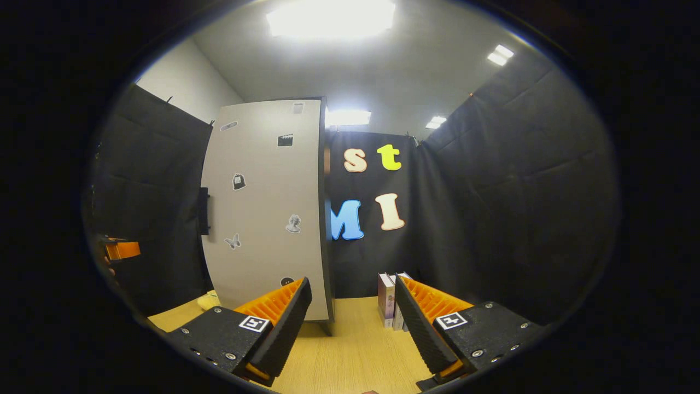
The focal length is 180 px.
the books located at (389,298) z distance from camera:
19 inches.
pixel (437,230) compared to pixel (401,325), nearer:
Pixel (401,325).
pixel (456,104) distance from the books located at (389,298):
119 inches.
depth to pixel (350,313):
24 inches.
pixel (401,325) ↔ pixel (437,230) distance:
28 inches.
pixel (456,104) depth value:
79 inches.
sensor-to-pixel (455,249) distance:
32 inches.
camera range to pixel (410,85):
72 inches.
